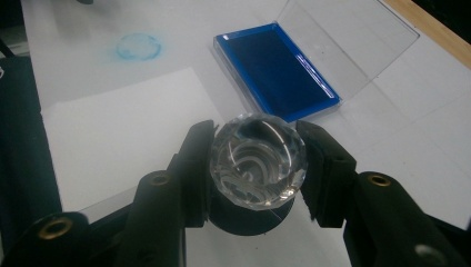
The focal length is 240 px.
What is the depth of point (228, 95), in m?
0.26
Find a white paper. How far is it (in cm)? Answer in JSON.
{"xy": [117, 130], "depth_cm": 22.0}
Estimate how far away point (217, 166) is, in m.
0.08
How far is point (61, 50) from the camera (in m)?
0.26
